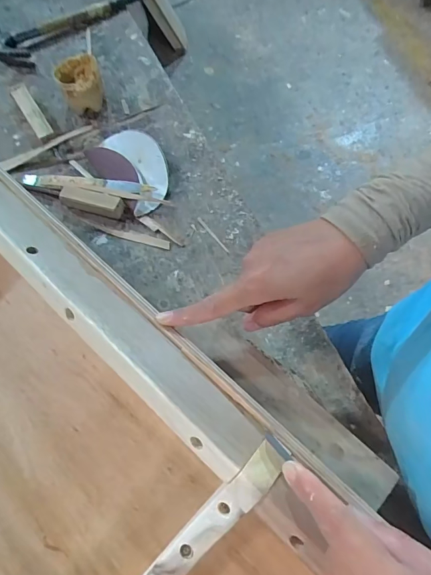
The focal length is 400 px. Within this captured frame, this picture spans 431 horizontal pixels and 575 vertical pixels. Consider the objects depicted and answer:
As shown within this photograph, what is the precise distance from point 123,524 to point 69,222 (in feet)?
1.062

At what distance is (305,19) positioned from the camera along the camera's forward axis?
197.1 cm

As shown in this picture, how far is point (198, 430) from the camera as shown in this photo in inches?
10.15

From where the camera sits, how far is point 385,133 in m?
1.599

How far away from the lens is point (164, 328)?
1.004 feet

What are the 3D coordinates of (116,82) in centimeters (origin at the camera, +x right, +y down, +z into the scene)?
(-13.8, -28.7, 55.8)

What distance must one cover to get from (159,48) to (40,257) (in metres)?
1.844

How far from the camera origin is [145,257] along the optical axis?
0.451m

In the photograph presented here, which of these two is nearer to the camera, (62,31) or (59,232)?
(59,232)

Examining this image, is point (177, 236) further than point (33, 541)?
Yes

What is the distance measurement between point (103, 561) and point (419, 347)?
12.32 inches

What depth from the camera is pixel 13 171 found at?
0.491 m

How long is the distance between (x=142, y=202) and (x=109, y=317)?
0.692 ft

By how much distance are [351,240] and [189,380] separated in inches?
5.90

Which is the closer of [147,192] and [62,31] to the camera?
[147,192]

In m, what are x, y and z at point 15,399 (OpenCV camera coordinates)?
(-0.186, 0.105, 0.372)

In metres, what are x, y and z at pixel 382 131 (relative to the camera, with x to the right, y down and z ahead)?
(0.672, -0.626, 1.604)

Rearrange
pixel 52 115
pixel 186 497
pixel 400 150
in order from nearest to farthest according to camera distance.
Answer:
pixel 186 497 < pixel 52 115 < pixel 400 150

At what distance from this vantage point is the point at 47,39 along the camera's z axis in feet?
1.955

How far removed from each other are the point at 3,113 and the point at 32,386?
0.382 metres

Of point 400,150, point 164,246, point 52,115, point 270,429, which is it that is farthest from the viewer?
point 400,150

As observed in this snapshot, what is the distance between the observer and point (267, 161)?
1.563 meters

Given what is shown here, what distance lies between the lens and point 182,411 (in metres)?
0.263
